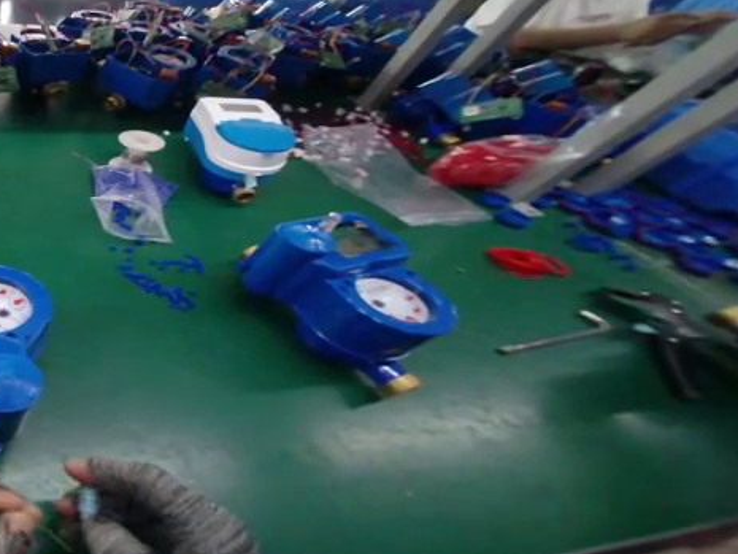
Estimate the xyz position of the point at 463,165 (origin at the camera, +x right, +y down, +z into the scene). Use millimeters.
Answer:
(122, -208, 890)

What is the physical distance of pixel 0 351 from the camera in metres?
0.235

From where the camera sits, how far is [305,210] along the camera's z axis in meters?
0.693

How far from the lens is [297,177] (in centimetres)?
75.5

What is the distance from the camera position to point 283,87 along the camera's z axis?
982 millimetres

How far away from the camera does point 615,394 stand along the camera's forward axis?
27.39 inches

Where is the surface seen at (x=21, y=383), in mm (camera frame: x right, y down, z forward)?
(-151, 79, 218)

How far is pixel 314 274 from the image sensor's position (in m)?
0.448

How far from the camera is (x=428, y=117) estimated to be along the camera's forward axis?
1.060 m

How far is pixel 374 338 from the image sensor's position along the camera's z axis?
47.1 centimetres

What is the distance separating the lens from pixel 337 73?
104.9 cm
